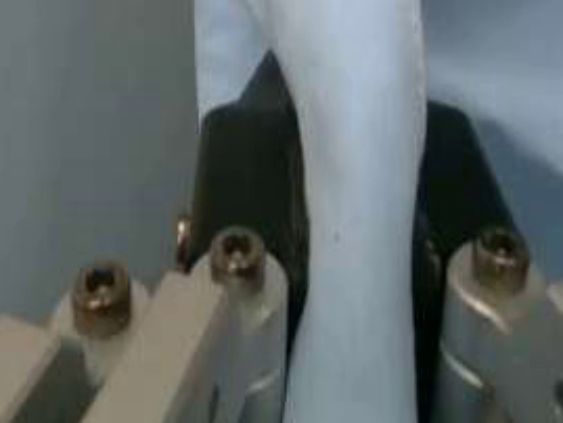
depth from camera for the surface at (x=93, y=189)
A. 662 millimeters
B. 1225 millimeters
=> A
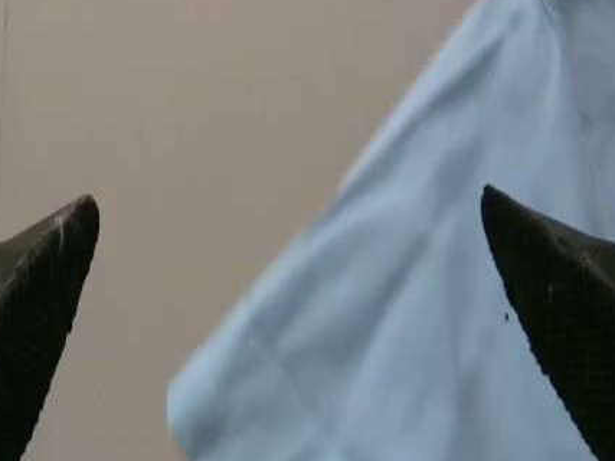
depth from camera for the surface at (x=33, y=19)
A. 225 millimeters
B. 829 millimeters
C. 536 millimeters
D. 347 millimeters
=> C
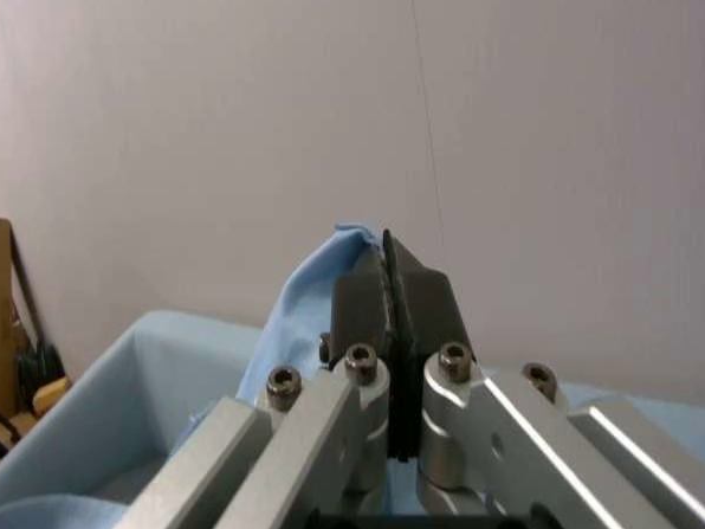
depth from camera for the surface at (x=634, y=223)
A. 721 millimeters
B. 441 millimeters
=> B
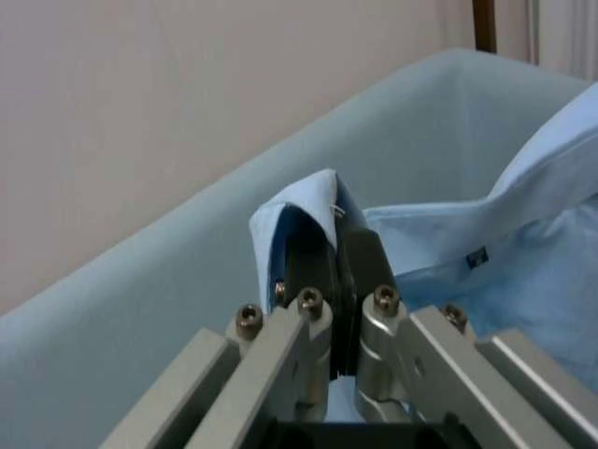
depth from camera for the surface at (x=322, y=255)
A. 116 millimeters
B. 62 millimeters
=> A
